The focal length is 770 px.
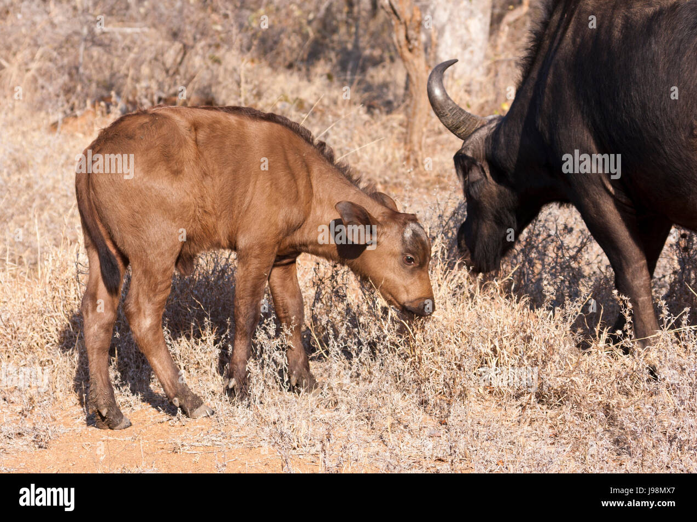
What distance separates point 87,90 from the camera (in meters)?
12.5

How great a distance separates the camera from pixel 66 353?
6.10 metres

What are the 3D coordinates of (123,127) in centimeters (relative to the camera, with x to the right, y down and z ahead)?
(-147, -87, 505)

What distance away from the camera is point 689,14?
4754 millimetres

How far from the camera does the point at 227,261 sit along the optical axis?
678 cm

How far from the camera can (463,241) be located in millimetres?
6697

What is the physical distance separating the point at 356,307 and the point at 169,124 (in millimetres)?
2218

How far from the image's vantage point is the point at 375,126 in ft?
38.8

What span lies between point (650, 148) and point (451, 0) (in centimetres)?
923

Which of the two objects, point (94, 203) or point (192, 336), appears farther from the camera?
point (192, 336)

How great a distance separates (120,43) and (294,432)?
1004 centimetres

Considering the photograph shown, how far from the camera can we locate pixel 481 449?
15.2ft

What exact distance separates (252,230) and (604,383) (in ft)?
8.28

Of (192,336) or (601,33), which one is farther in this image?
(192,336)

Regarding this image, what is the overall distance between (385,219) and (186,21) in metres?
8.76

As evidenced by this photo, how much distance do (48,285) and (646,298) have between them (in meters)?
4.77

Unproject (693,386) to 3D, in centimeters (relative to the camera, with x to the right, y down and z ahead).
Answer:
(211, 77, 474)

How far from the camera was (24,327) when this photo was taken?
623 centimetres

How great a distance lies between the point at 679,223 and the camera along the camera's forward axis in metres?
5.14

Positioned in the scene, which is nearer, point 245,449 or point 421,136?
point 245,449

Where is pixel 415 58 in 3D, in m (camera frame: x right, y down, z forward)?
(0.90, -2.75, 10.50)
